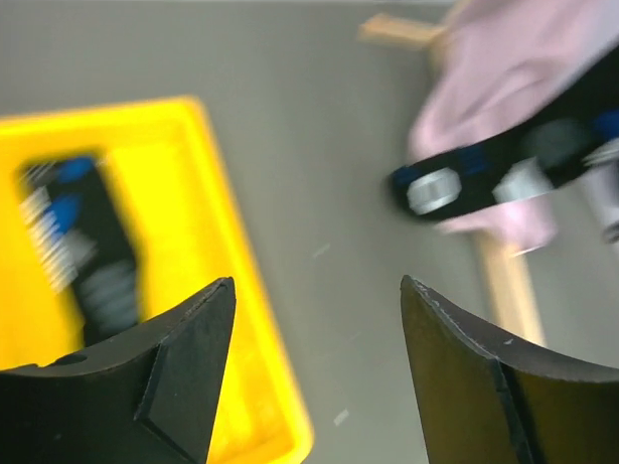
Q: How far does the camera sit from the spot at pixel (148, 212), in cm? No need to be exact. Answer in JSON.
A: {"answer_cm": 42}
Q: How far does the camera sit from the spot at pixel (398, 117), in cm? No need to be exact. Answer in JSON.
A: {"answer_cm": 58}
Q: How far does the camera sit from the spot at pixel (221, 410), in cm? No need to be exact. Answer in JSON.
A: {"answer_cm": 38}
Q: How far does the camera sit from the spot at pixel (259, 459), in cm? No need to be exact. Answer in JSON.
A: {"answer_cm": 34}
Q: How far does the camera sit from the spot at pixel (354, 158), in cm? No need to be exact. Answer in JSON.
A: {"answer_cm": 53}
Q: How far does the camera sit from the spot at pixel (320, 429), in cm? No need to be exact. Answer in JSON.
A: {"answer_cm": 41}
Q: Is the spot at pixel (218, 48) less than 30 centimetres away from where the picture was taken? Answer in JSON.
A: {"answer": false}
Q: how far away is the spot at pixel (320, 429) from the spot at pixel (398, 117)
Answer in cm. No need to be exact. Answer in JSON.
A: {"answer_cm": 43}
